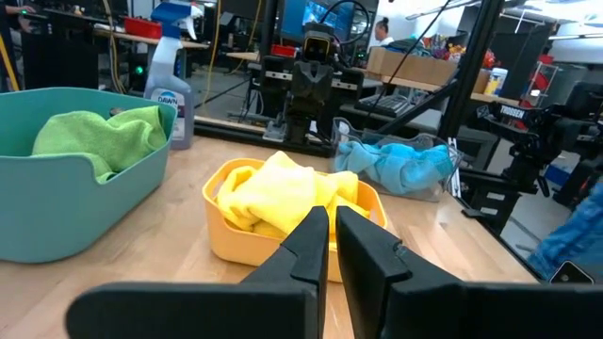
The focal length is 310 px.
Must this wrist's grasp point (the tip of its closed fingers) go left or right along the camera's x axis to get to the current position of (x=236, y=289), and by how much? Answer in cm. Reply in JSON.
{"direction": "left", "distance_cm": 1.8}

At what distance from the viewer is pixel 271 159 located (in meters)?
0.345

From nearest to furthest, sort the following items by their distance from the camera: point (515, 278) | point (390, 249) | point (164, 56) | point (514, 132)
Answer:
1. point (390, 249)
2. point (515, 278)
3. point (164, 56)
4. point (514, 132)

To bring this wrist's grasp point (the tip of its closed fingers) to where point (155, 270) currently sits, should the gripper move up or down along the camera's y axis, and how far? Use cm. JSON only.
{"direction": "down", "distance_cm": 8.3}

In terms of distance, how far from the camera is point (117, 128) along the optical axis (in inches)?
15.91

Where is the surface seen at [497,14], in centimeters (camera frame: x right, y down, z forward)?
(41.6, -33.9, 64.8)

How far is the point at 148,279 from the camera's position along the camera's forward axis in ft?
0.989

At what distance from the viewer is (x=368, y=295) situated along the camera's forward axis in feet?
0.241

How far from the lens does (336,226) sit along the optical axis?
10.4cm

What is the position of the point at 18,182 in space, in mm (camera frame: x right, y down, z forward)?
(-229, 8, 243)

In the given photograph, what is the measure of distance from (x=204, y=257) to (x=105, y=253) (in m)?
0.103

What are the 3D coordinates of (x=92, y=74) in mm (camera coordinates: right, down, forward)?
(-2381, -1102, 3406)

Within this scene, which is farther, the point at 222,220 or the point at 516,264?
the point at 516,264

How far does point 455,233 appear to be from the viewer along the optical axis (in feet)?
1.701

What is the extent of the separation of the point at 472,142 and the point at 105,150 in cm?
348.6

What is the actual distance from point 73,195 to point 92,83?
3976 millimetres

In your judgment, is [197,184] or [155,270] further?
[197,184]

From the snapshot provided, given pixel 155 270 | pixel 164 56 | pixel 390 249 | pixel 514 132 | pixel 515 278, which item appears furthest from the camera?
pixel 514 132

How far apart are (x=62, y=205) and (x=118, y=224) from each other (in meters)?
0.107

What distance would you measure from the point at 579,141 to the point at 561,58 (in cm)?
509.8

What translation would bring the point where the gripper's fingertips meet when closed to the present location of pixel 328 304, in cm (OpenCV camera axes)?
(1.5, 11.7, 20.4)

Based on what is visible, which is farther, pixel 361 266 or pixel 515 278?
pixel 515 278

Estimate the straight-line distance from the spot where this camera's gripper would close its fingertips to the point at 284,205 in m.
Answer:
0.201

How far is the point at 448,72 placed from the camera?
2649 millimetres

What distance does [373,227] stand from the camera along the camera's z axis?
8.6 cm

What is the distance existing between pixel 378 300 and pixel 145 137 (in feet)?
1.402

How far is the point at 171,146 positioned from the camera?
2.088ft
